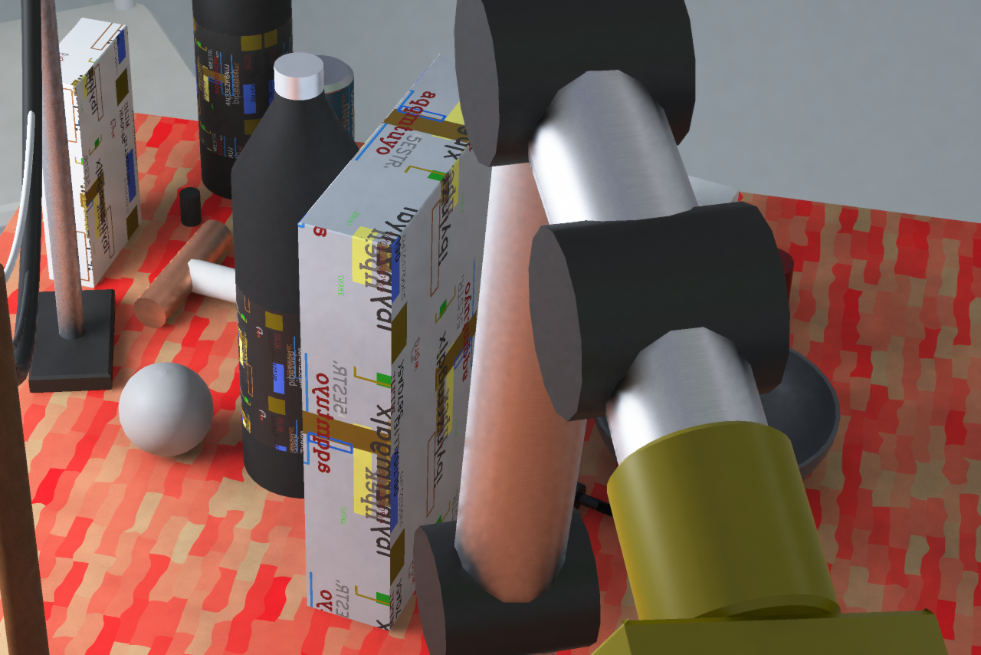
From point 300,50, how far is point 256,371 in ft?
7.928

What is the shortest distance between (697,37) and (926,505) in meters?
2.446

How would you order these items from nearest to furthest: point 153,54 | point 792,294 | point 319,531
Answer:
point 319,531, point 792,294, point 153,54

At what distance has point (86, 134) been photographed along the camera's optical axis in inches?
65.88

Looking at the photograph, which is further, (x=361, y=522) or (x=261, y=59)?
(x=261, y=59)

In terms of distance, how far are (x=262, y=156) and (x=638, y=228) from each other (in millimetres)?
542

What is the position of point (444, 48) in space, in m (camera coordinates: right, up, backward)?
(-0.076, 0.467, -3.890)

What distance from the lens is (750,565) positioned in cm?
85.3

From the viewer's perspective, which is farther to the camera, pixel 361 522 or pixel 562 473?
pixel 361 522

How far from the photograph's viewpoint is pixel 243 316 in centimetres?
149.7

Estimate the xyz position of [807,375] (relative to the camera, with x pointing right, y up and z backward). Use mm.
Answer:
(220, -33, -1615)

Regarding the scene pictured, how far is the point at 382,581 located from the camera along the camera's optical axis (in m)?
1.440

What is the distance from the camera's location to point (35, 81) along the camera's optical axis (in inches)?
56.34

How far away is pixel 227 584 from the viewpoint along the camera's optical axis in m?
1.494

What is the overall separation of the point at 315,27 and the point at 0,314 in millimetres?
2842

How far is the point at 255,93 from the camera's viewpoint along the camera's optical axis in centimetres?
178.6

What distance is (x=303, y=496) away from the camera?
1.561 m
